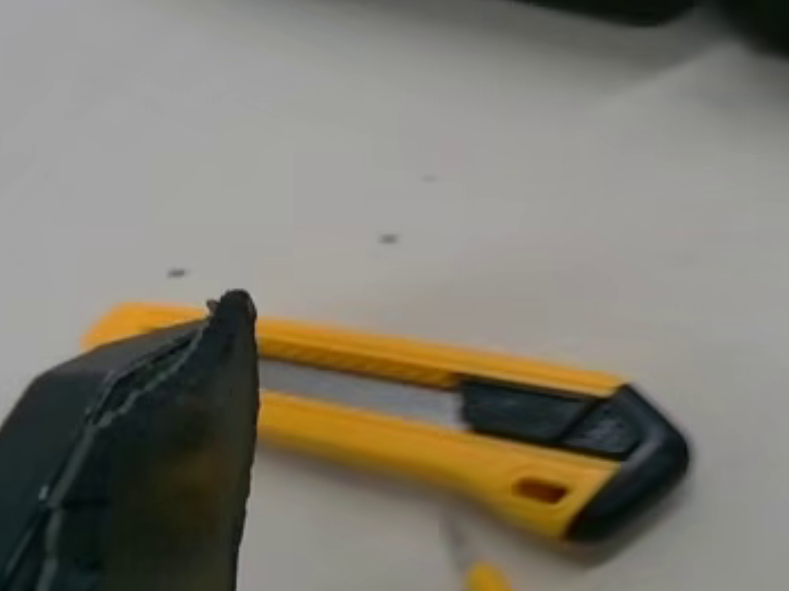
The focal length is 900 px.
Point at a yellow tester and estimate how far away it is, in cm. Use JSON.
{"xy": [553, 446], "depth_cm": 18.9}
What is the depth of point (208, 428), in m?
0.082
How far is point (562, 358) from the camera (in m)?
0.210
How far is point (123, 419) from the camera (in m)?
0.066
